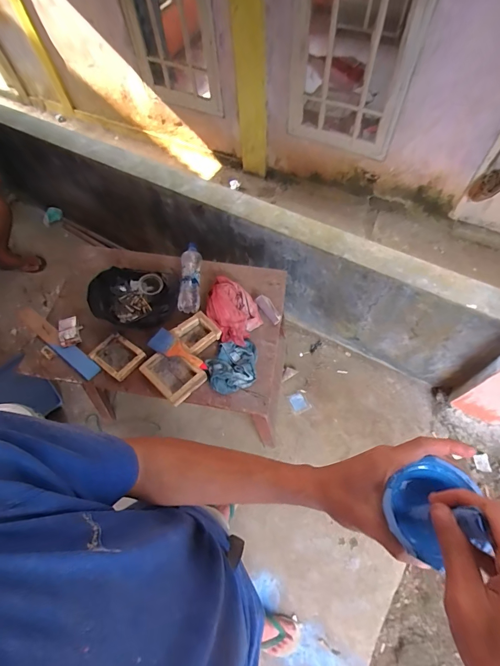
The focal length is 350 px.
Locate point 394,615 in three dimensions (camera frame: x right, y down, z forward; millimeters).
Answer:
(483, 946, 1183)

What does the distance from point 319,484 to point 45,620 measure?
0.829ft

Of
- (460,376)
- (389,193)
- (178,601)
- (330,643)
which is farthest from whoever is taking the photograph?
(389,193)

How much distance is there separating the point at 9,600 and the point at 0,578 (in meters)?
0.01

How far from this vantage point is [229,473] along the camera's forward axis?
400 millimetres

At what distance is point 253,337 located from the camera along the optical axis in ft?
3.41

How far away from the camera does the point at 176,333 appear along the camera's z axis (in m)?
1.03

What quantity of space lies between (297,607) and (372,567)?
0.28 meters

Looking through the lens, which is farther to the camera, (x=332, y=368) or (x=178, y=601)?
(x=332, y=368)

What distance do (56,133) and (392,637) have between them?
7.084 feet

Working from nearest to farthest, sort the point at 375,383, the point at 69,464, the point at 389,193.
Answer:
1. the point at 69,464
2. the point at 375,383
3. the point at 389,193

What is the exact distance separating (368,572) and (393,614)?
0.15 meters

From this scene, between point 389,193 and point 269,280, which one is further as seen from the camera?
point 389,193

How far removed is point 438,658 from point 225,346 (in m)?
1.21

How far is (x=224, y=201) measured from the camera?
1.29 meters

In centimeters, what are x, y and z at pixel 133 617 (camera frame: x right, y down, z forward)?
(-9.3, 22.8, 28.3)

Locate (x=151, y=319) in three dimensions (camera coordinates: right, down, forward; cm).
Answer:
(-28.4, -4.0, 102.0)

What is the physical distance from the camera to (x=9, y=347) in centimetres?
160.3

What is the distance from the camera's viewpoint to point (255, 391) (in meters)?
0.97

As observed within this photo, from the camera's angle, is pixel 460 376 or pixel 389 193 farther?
pixel 389 193

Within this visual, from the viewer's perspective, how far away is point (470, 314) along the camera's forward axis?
41.76 inches

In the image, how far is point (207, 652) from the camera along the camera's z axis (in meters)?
0.34

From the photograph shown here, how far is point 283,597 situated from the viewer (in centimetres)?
119.1
